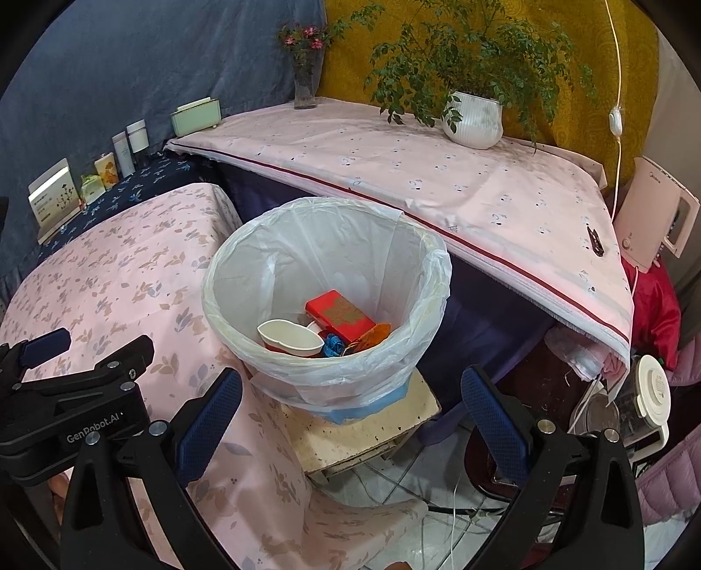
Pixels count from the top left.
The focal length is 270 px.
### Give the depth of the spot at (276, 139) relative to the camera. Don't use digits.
Fifty-five centimetres.

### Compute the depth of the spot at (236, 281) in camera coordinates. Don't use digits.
Thirty centimetres.

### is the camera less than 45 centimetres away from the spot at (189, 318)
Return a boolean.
True

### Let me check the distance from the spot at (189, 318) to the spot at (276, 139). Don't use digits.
Fifty-one centimetres.

